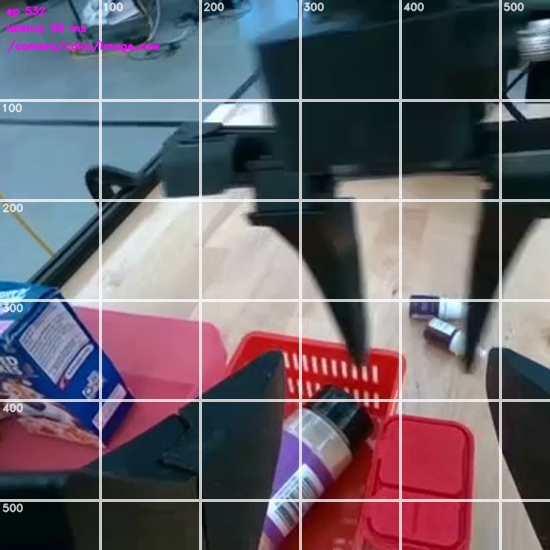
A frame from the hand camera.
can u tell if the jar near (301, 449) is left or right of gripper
left
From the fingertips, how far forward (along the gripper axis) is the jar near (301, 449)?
13.8 cm
